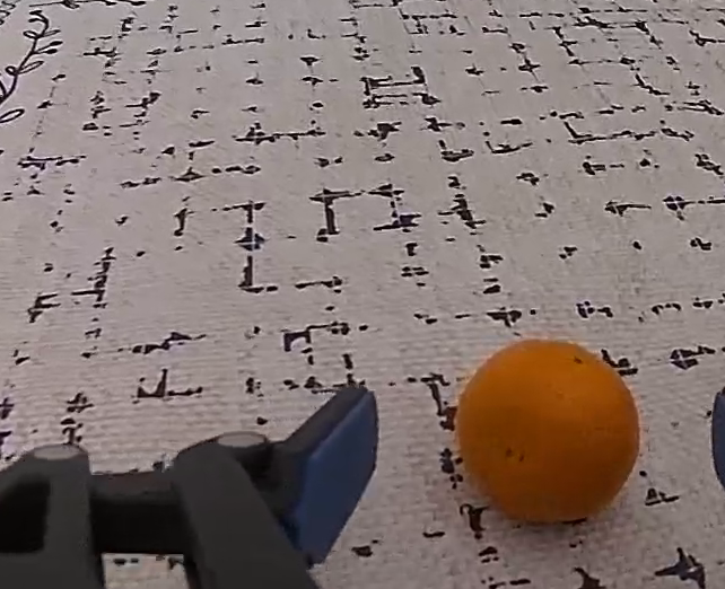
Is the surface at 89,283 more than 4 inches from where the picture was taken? yep
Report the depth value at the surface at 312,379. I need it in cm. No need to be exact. 21 centimetres
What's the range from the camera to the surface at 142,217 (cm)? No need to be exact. 26 centimetres
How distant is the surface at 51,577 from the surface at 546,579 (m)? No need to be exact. 0.12 metres
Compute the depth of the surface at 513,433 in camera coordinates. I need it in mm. 152 millimetres
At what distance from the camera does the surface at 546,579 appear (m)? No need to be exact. 0.17 metres
